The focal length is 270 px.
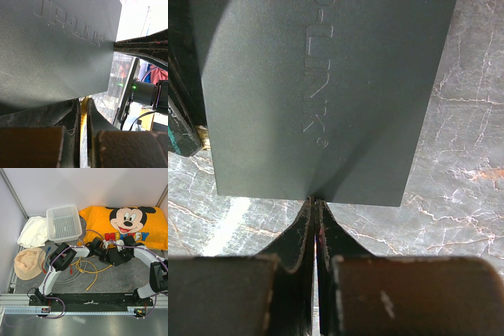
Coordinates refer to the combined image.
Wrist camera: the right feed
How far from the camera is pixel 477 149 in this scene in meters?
0.16

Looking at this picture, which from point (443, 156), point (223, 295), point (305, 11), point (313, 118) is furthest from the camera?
point (443, 156)

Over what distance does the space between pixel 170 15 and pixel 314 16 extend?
72mm

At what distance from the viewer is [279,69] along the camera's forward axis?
0.11 meters

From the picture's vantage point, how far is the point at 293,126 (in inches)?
4.91

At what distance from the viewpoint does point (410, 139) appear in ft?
0.42

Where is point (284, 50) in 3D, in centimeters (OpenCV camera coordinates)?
(-2.1, -4.7, 10.8)

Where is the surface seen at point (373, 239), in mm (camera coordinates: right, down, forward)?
(27, 52, 199)

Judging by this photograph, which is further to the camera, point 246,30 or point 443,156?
point 443,156

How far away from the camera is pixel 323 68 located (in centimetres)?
11.3

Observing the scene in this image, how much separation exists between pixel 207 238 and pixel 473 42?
20.4cm

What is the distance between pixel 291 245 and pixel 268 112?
0.06 metres

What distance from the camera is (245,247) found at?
19.9 centimetres

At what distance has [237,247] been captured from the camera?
19.9cm

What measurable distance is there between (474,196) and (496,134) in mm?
44

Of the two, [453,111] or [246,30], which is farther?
[453,111]

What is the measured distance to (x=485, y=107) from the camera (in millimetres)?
151
